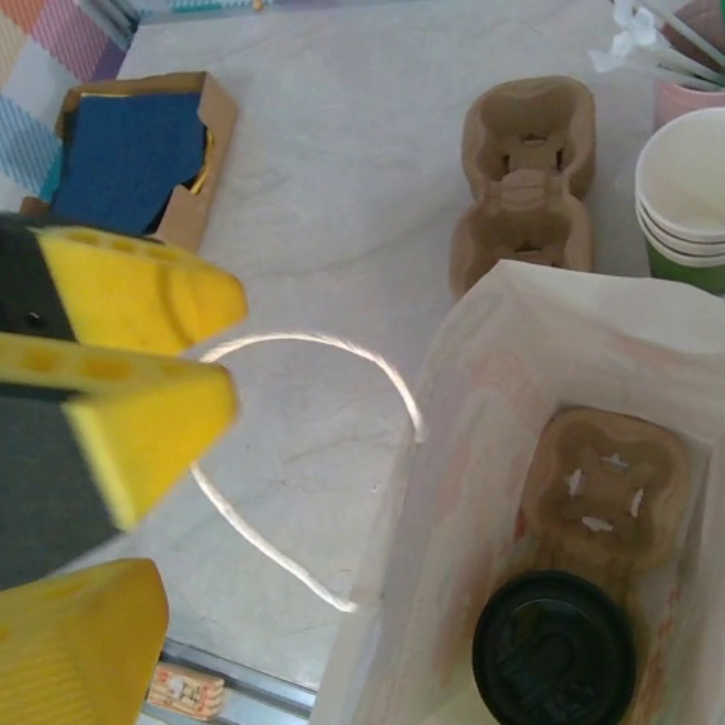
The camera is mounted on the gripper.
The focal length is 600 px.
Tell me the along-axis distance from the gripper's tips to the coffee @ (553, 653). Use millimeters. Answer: about 145 mm
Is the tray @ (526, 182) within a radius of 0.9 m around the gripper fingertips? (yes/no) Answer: yes
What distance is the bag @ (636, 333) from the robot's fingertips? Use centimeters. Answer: about 18.2 cm
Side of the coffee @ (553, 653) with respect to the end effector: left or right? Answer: right
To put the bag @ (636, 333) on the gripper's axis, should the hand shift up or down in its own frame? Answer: down
